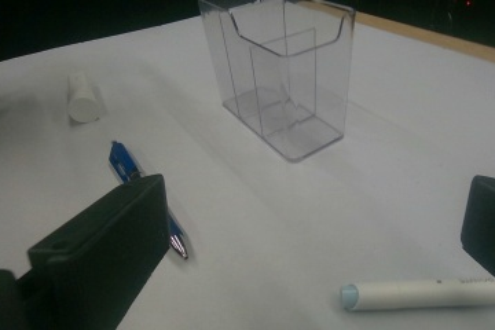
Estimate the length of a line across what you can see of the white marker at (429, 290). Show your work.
Real size: about 1.2 cm
Opposite edges: (429, 281), (430, 307)
Apparent size = sqrt((430 - 429)^2 + (307 - 281)^2) = 26 px
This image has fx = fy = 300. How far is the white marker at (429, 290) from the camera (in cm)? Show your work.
Distance = focal length * real size / apparent size = 300 * 1.2 / 26 = 13.8 cm
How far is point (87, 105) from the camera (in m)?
0.295
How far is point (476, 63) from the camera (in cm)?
34.8
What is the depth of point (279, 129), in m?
0.224
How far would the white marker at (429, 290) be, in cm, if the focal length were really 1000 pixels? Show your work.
Distance = focal length * real size / apparent size = 1000 * 1.2 / 26 = 46.2 cm
